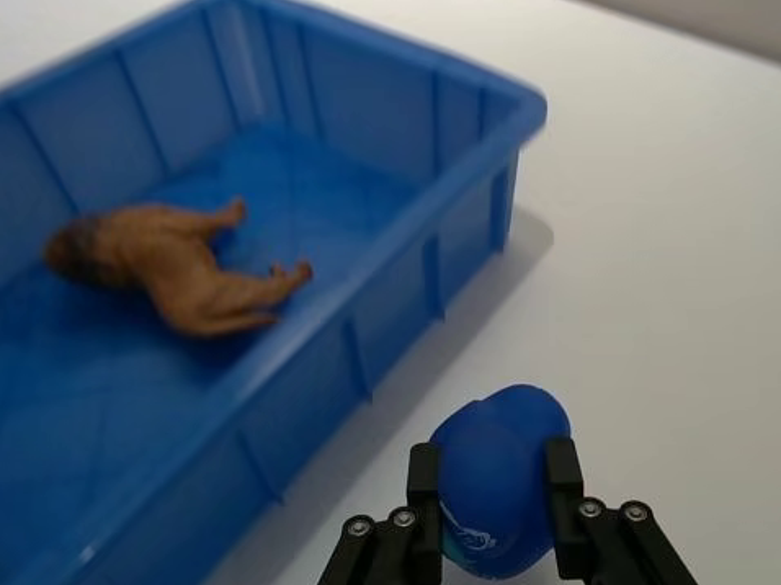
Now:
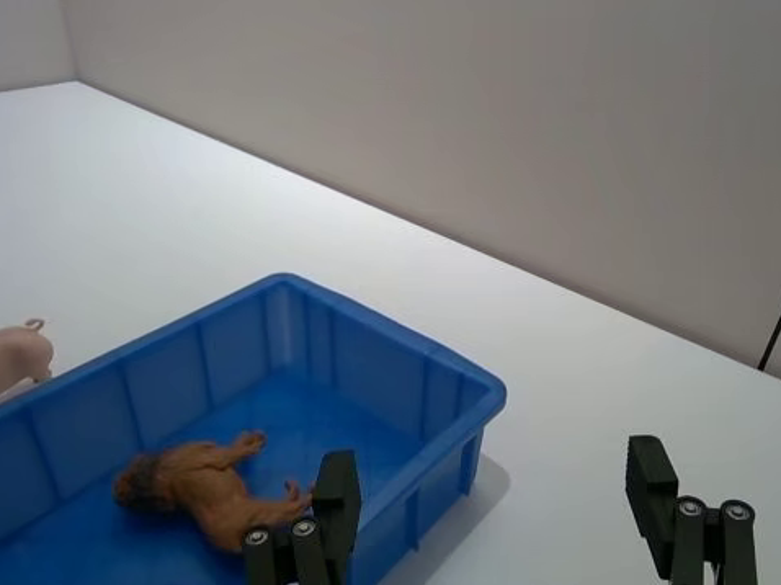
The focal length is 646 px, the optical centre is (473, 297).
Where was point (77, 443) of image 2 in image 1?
out of view
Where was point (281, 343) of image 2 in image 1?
[247, 88]
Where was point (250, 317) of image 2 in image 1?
[196, 51]
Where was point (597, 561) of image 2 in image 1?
[670, 320]
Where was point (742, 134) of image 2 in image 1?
out of view
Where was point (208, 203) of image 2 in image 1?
out of view
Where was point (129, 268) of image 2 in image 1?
[55, 26]
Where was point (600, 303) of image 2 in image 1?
[650, 26]
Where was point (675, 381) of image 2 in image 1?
[753, 109]
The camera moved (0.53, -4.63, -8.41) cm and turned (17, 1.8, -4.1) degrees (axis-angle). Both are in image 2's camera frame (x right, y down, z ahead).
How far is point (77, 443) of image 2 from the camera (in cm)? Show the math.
In image 1: out of view, so can't triangulate
Estimated depth ≈ 32.6 cm
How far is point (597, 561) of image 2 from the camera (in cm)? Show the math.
In image 1: (670, 320)
Lens distortion: small
With the camera's turn undone = (670, 320) rotated by (-17, -1.8, 4.1) degrees = (650, 533)
Disparity in x = 650 − 597 = 53 px
Pixels from centre = 650 − 473 = 177 px
Depth = (focal length × move right − pixels from centre × move ahead) ÷ disparity = (646 × 0.53 − 177 × (-8.41)) ÷ 53 = (342.38 − (-1488.57)) ÷ 53 = 1830.95 ÷ 53 = 34.5 cm
